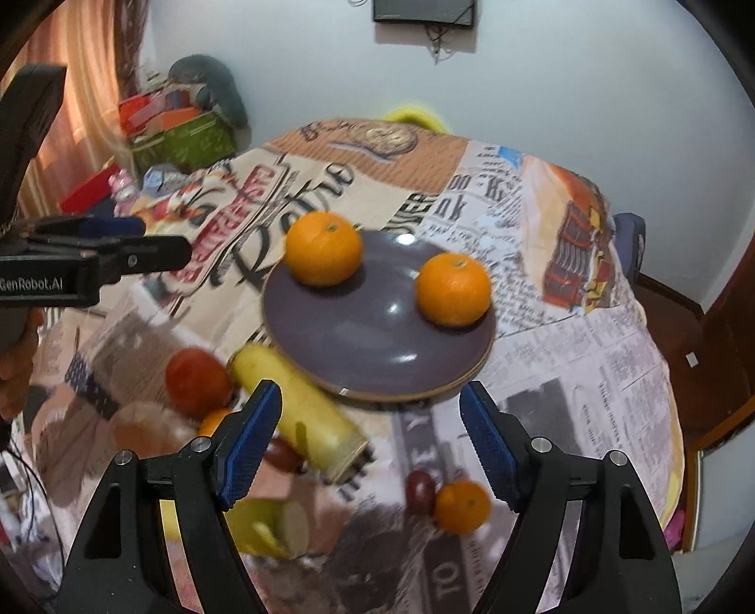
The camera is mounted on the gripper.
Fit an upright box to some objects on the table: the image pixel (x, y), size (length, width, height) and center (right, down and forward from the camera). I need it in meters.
small orange fruit: [461, 507]; [0.032, 0.031, 0.021]; [0.049, 0.116, 0.135] m
red tomato: [197, 384]; [0.044, 0.040, 0.038]; [-0.120, 0.055, 0.168] m
small orange fruit: [452, 290]; [0.058, 0.047, 0.043]; [0.059, -0.008, 0.228] m

